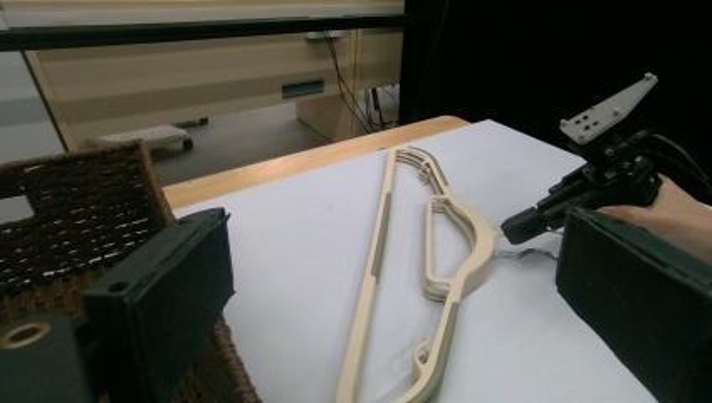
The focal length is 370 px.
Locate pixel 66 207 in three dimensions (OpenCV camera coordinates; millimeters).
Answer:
(-255, 5, 317)

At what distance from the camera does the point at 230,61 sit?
4.569 ft

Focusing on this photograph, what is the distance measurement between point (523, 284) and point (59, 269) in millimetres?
444

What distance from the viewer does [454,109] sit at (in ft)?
4.912

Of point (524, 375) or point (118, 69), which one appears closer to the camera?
point (524, 375)

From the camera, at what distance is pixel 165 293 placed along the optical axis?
0.066 metres

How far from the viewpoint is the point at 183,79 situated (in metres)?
1.337

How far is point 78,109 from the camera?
47.30 inches

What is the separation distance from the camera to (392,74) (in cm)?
182.2

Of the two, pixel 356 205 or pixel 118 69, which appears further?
pixel 118 69

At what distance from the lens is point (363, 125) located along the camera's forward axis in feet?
6.374

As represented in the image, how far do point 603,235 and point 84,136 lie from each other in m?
1.555

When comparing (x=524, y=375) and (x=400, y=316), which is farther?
(x=400, y=316)

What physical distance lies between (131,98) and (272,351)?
4.315 feet

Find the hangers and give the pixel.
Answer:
(437, 244)

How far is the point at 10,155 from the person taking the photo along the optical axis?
1118mm

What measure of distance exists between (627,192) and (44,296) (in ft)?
1.721

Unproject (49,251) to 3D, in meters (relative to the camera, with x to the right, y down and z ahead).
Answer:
(-0.276, 0.045, 0.325)
